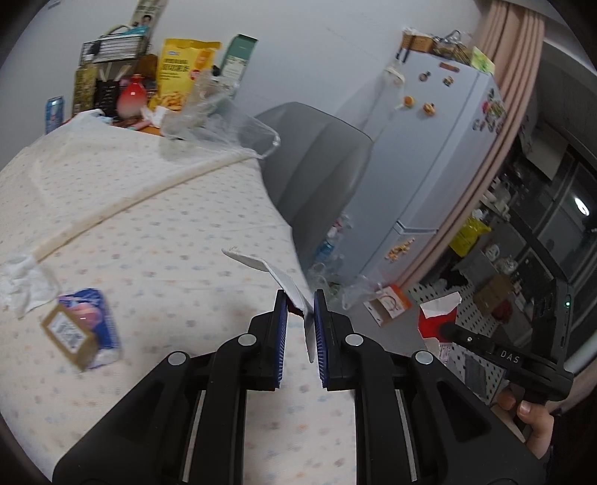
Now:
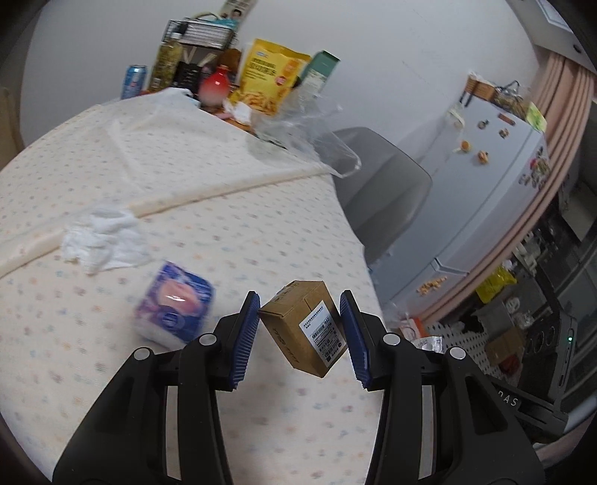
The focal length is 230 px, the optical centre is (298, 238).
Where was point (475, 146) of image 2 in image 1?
[419, 99]
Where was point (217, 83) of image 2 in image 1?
[133, 93]
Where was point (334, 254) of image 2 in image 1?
[248, 245]
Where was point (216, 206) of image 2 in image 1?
[118, 222]
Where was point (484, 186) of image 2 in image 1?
[435, 138]
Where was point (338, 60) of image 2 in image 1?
[255, 41]
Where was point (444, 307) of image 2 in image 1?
[420, 268]
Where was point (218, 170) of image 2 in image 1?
[125, 183]
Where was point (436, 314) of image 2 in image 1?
[414, 277]
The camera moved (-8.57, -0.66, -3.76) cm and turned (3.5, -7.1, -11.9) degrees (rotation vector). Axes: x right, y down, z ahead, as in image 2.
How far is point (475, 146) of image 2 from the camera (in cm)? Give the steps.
Match in image 1: (419, 99)
Lens distortion: too large to triangulate
Depth by eye ≈ 79.5 cm
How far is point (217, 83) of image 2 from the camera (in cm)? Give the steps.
Match in image 1: (133, 93)
Lens distortion: too large to triangulate
Depth by eye ≈ 56.5 cm
